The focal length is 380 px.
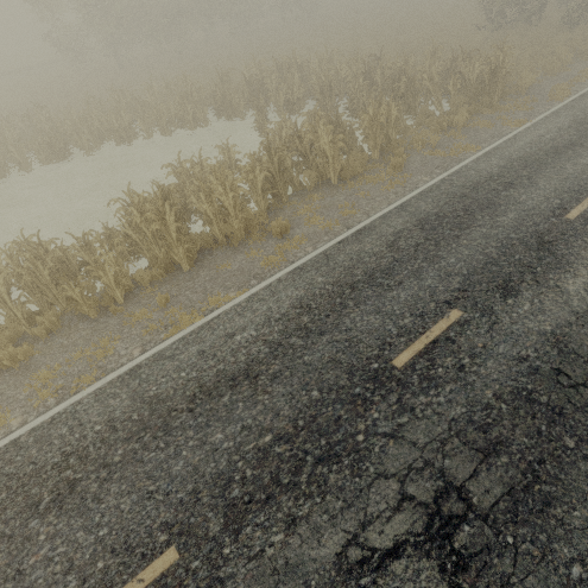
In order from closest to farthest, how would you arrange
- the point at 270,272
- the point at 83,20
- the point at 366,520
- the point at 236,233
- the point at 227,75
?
the point at 366,520
the point at 270,272
the point at 236,233
the point at 227,75
the point at 83,20

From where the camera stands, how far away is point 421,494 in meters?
4.66

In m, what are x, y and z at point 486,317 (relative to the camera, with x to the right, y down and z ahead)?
(3.43, 0.44, 6.74)

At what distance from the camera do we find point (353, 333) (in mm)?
6917

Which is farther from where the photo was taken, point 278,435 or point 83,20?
point 83,20

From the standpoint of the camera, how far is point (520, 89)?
15674mm

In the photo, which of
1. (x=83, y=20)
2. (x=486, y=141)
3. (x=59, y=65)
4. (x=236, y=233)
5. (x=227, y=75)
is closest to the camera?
(x=236, y=233)

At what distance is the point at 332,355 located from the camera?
6581 millimetres

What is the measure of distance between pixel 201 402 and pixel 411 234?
6.12 meters

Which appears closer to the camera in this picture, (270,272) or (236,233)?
(270,272)

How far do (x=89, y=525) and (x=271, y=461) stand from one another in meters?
2.56

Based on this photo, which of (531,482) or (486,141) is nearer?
(531,482)

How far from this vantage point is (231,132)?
19618mm

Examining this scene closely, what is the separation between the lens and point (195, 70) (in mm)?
28847

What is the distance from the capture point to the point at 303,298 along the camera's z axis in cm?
793

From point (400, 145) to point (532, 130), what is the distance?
14.1 ft

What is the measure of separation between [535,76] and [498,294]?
13959 millimetres

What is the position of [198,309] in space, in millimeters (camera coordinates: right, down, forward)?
(-2122, 370, 8498)

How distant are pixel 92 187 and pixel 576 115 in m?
18.9

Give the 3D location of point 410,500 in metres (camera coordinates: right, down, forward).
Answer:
(1.47, 2.61, 4.62)

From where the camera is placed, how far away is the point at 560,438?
4.98 m

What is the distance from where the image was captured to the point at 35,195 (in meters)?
17.4
